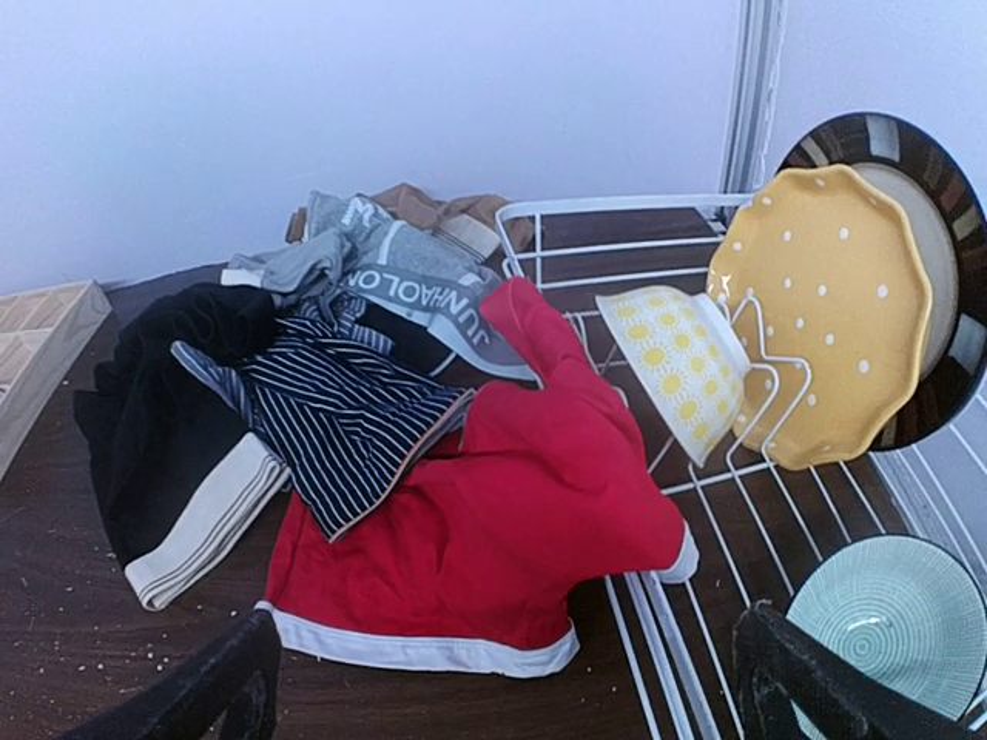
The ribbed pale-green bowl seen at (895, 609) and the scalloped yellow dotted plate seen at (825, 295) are 19.3 centimeters apart.
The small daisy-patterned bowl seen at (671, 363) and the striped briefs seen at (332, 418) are 21.5 centimeters apart.
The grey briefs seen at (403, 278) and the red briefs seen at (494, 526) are 27.2 centimeters apart.
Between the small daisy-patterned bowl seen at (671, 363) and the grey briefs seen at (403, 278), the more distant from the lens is the grey briefs.
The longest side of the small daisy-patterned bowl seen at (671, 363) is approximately 9.1 centimeters.
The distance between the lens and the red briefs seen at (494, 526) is 21.4 centimeters.
